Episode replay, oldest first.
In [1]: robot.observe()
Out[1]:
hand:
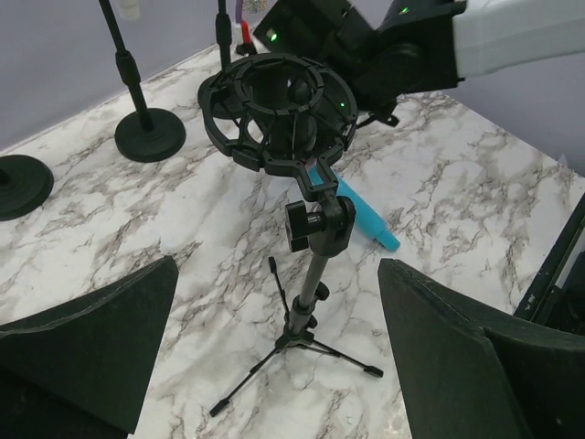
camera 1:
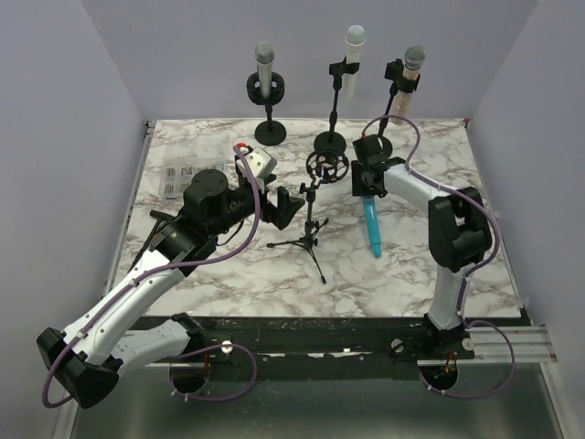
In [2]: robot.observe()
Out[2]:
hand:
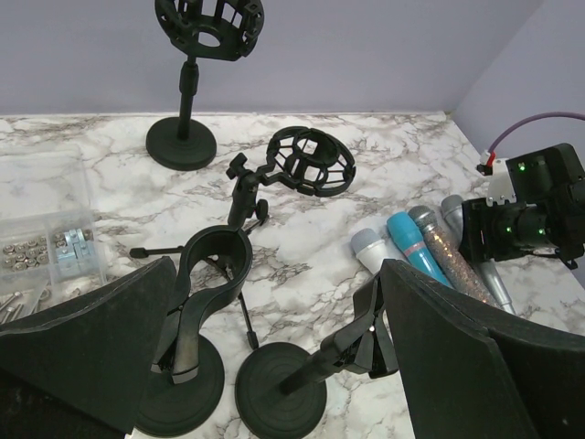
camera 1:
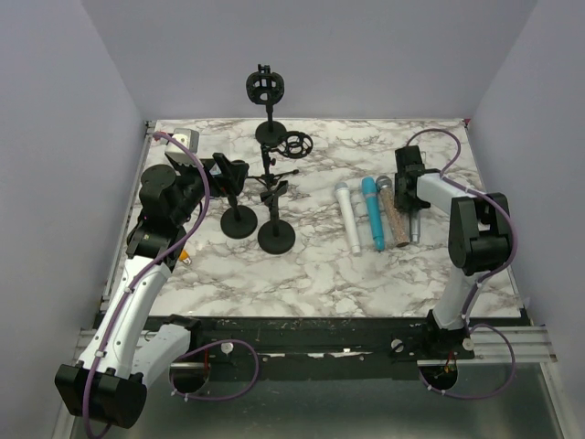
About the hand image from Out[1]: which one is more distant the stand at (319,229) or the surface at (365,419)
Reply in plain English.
The surface at (365,419) is further away.
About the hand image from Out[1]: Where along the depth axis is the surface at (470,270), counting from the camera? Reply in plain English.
I'd say 51 cm.
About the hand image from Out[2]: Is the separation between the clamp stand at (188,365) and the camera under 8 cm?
no
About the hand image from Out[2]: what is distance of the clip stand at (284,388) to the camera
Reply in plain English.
The depth is 40 cm.
